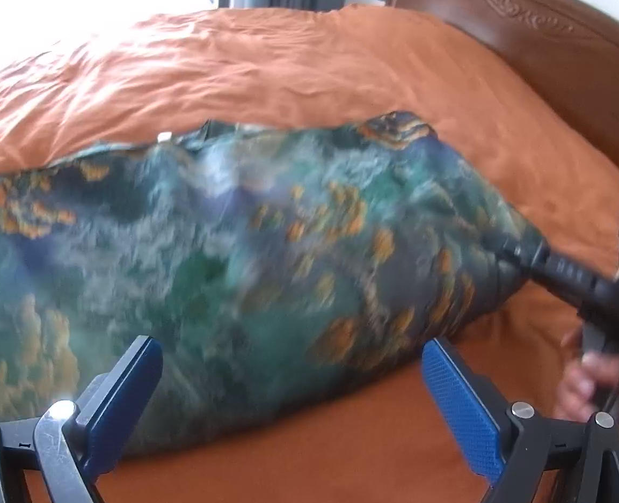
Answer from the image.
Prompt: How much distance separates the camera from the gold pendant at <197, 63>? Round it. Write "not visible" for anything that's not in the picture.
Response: not visible

